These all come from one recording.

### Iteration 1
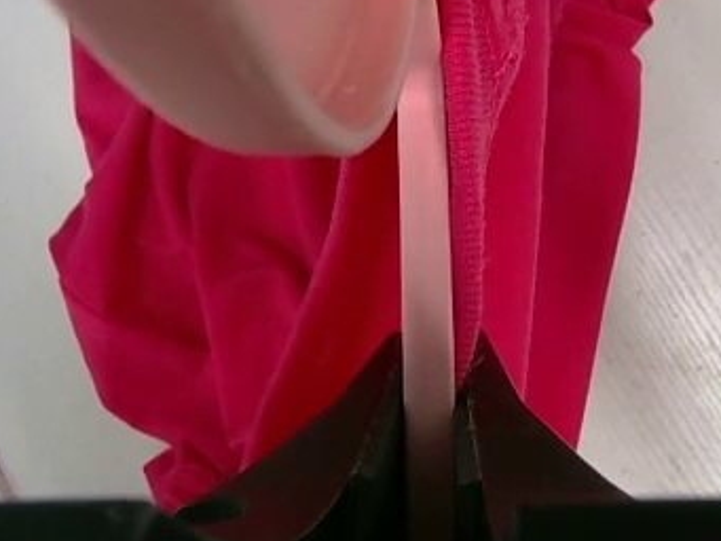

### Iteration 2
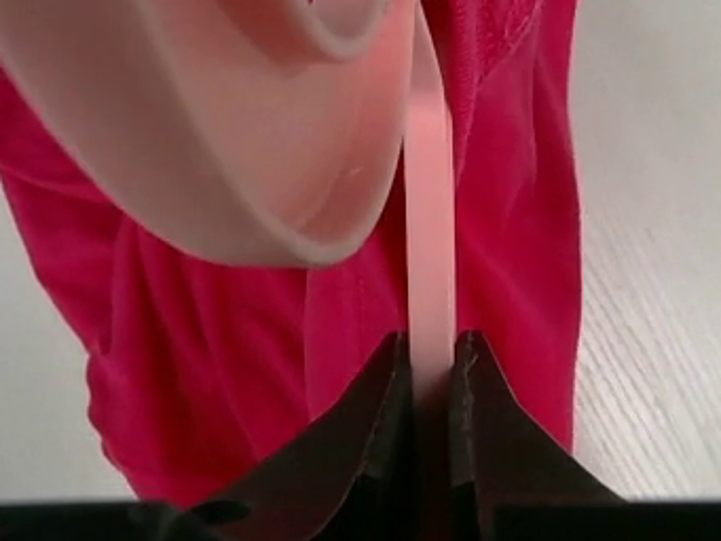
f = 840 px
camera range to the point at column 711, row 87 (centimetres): 37
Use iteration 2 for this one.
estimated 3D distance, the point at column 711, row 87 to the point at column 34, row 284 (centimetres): 31
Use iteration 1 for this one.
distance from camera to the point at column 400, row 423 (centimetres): 10
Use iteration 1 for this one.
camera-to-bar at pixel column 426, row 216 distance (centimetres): 12
